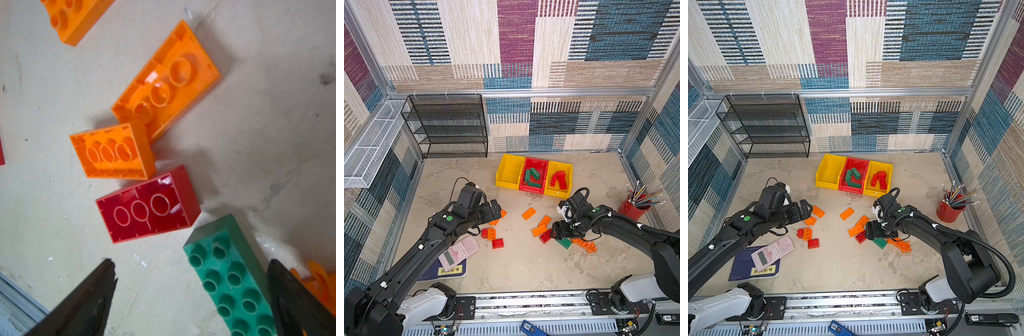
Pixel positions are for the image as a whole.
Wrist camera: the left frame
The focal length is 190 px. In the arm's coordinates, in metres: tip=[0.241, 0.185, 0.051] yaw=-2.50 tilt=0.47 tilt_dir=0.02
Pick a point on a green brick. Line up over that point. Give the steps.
Green brick: at (230, 279)
Going straight down, the gripper lands at: (200, 252)
Gap right in the picture ≈ 0.018 m
Gap up in the picture ≈ -0.012 m
Picture right, in the arm's axes = (cos(yaw), sin(yaw)) = (cos(-2.50), sin(-2.50)) = (-0.801, -0.598)
Picture up, in the arm's axes = (-sin(yaw), cos(yaw)) = (0.598, -0.801)
Move = gap right × picture right + gap up × picture up = 0.018 × (-0.801, -0.598) + (-0.012) × (0.598, -0.801) = (-0.022, -0.001) m
New position = tip + move = (0.241, 0.185) + (-0.022, -0.001) = (0.219, 0.184) m
Distance to move = √((-0.022)² + (-0.001)²) = 0.022 m
Lined up already (within 0.02 m)? 0.022 ≥ 0.02, so no
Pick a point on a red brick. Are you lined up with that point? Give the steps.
Red brick: at (147, 204)
Going straight down, the gripper lands at: (200, 252)
Gap right in the picture ≈ -0.035 m
Gap up in the picture ≈ 0.022 m
Picture right, in the arm's axes = (cos(yaw), sin(yaw)) = (cos(-2.50), sin(-2.50)) = (-0.801, -0.598)
Picture up, in the arm's axes = (-sin(yaw), cos(yaw)) = (0.598, -0.801)
Move = gap right × picture right + gap up × picture up = -0.035 × (-0.801, -0.598) + 0.022 × (0.598, -0.801) = (0.041, 0.003) m
New position = tip + move = (0.241, 0.185) + (0.041, 0.003) = (0.282, 0.188) m
Distance to move = √(0.041² + 0.003²) = 0.041 m
Lined up (within 0.02 m)? 0.041 ≥ 0.02, so no
